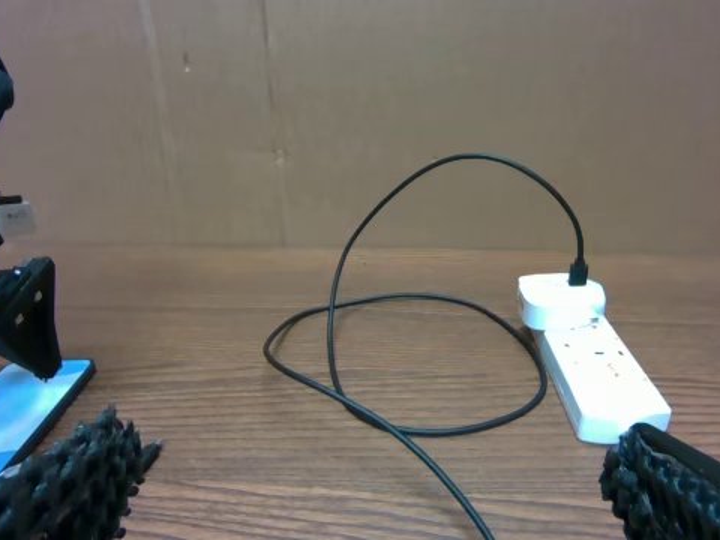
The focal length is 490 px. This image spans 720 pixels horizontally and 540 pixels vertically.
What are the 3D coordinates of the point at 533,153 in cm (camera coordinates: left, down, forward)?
(-20.6, -13.8, 56.5)

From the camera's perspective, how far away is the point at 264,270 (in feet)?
1.956

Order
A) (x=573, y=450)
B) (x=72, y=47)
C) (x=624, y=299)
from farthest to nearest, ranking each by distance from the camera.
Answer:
(x=72, y=47), (x=624, y=299), (x=573, y=450)

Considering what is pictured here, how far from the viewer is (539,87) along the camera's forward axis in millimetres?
534

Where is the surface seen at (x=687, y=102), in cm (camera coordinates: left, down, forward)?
(-36.6, -18.7, 51.8)

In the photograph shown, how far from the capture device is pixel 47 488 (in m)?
0.071

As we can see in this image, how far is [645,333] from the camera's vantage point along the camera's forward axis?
0.437m

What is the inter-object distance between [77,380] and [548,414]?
37.3 cm

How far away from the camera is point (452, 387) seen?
389 mm

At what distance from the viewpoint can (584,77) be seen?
0.523m

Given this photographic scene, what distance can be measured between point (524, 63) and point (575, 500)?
441mm

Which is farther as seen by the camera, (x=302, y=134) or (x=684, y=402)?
(x=302, y=134)

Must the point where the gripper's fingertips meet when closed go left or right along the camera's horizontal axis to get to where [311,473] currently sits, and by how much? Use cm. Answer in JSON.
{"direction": "left", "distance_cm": 3.6}

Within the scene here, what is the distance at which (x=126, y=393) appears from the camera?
40.2cm

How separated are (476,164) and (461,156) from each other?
0.080 ft

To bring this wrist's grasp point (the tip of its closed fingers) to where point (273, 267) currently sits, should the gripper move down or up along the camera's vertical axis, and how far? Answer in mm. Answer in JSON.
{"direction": "up", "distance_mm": 37}

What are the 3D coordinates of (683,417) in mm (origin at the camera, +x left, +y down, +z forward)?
(-237, 108, 342)

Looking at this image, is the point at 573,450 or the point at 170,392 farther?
the point at 170,392

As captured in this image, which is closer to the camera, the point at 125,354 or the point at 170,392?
the point at 170,392

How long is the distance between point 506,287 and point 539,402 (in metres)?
0.186

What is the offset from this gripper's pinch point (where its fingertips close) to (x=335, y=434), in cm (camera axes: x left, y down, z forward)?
(2.2, 8.3, 25.5)

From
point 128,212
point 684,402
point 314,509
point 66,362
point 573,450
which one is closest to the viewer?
point 314,509

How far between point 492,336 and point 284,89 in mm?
368

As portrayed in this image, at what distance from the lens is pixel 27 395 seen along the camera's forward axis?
390 mm

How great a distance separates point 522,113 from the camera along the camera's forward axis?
21.58 inches

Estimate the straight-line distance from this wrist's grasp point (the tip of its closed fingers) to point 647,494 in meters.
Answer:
0.048

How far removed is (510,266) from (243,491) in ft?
1.294
